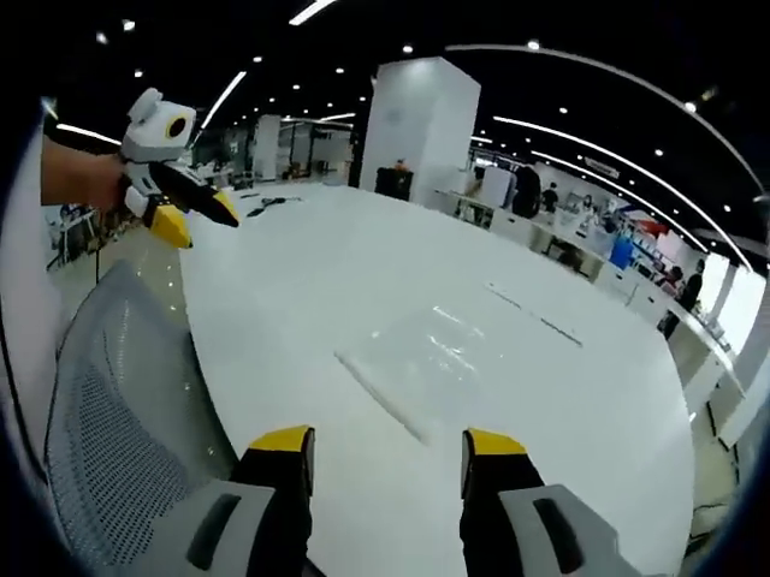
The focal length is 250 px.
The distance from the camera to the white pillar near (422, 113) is 2456 millimetres.
